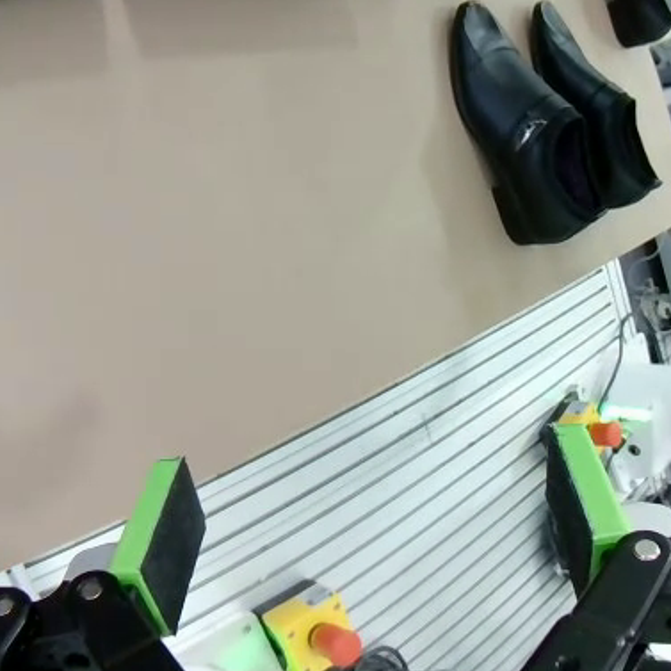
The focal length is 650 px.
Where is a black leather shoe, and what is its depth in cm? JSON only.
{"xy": [527, 134], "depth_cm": 61.4}
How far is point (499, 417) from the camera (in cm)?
83.8
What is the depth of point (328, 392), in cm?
51.3
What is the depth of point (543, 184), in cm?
62.3
